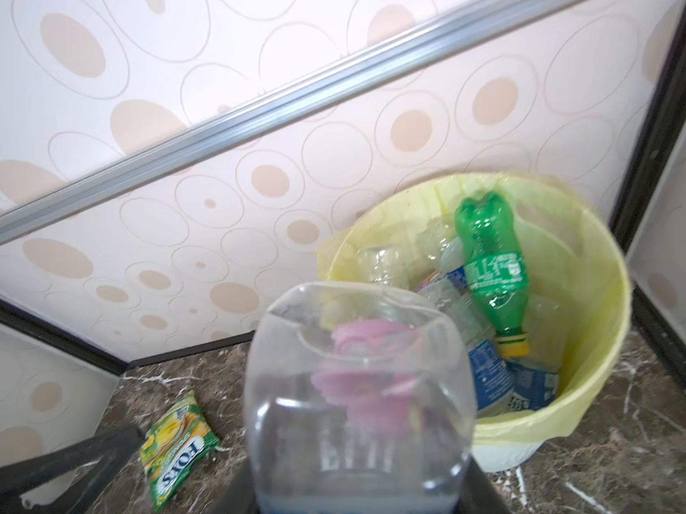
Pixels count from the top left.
What depth does the camera see the surface at column 566, row 421 at? Answer in a sentence.
From the lens, the surface at column 566, row 421 is about 209 mm away.
Now find how far the surface at column 472, row 264 is from the surface at column 566, row 421. Answer in a sentence.
The vector from the surface at column 566, row 421 to the surface at column 472, row 264 has a length of 150 mm.
Where along the depth axis is the surface at column 481, row 232, counting from the camera? Answer in a sentence.
The camera sees the surface at column 481, row 232 at a depth of 317 mm.
Which is more close to camera, the surface at column 581, row 333 or the surface at column 176, row 61? Answer in a sentence.
In the depth comparison of the surface at column 581, row 333 and the surface at column 176, row 61, the closer one is the surface at column 581, row 333.
Can you tell how far the surface at column 452, row 86 is from the camera? Answer in a sentence.
The surface at column 452, row 86 sits 371 mm from the camera.
what depth is the surface at column 472, row 264 at
Answer in a sentence.
Looking through the camera, the surface at column 472, row 264 is about 317 mm away.
How far does the camera sit from the surface at column 605, row 84? Answer in a sentence.
The estimated depth of the surface at column 605, row 84 from the camera is 363 mm.
